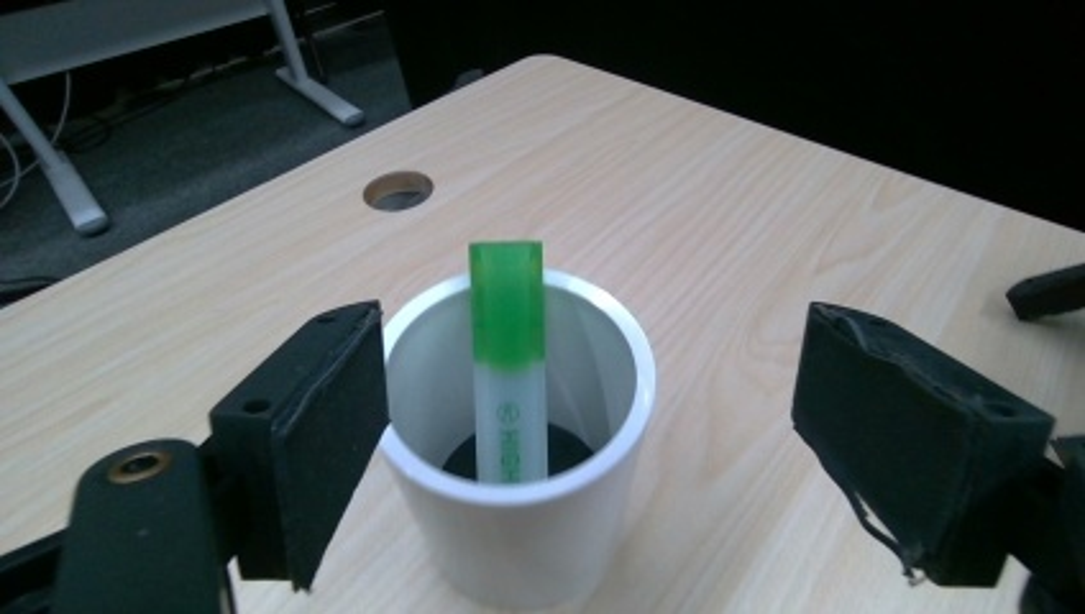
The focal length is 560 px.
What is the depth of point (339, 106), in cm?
166.8
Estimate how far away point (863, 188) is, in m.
0.389
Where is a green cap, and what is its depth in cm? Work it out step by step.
Position in the image: (507, 303)
Opposite edges: (507, 241), (507, 369)
Apparent span = 369 − 241 = 128 px
Actual span ≈ 4.1 cm
Distance from the camera = focal length × actual span / apparent span = 560 × 4.1 / 128 = 17.9 cm
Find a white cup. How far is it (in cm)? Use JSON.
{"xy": [525, 546], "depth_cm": 15.7}
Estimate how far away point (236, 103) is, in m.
1.774
